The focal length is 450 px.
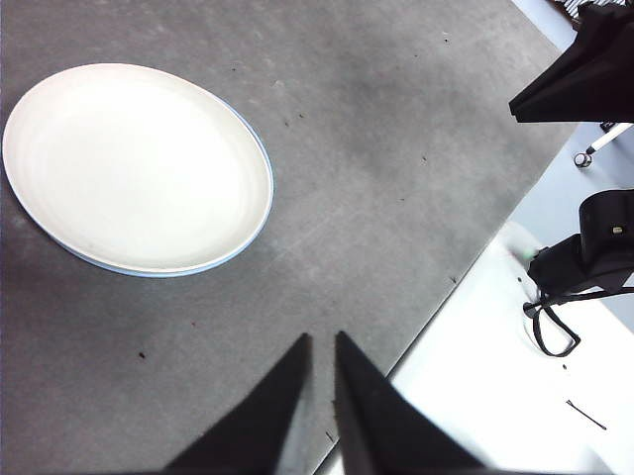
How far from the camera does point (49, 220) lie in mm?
340

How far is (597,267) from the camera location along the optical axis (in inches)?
17.89

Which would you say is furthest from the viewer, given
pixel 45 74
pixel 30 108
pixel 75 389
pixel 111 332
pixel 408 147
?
pixel 408 147

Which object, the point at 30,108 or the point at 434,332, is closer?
the point at 30,108

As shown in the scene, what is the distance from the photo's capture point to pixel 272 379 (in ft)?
0.31

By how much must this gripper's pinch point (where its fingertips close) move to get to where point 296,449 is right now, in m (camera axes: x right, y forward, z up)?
(-0.007, -0.027, -0.015)

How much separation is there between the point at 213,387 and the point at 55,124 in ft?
0.82

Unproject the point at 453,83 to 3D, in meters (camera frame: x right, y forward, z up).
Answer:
(0.190, 0.665, 0.228)

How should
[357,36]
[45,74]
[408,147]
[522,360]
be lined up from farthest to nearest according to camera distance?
[357,36], [408,147], [522,360], [45,74]

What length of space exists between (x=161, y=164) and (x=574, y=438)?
0.49m

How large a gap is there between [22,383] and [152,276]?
0.357 feet

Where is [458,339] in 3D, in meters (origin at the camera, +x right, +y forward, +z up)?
(0.135, 0.457, -0.103)

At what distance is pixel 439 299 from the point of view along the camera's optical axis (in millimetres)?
473

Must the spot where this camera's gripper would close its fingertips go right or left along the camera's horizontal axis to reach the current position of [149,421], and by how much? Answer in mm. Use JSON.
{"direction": "left", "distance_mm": 123}

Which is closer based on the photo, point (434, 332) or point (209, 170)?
point (209, 170)

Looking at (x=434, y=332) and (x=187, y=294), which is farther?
(x=434, y=332)

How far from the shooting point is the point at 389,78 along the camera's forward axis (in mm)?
606

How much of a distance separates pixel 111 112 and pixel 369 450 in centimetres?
40.8

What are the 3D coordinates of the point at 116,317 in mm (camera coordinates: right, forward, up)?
(-154, 335, -59)

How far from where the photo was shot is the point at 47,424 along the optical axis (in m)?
0.29

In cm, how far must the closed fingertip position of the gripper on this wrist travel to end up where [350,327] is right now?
29.7

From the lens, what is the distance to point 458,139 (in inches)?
24.03

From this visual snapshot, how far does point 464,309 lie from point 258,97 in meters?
0.32

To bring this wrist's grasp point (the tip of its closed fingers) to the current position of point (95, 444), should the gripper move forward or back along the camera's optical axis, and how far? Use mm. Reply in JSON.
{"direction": "forward", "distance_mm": 173}

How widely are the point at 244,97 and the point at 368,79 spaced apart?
18.4cm

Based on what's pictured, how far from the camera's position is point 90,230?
0.35 meters

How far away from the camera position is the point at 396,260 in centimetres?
47.3
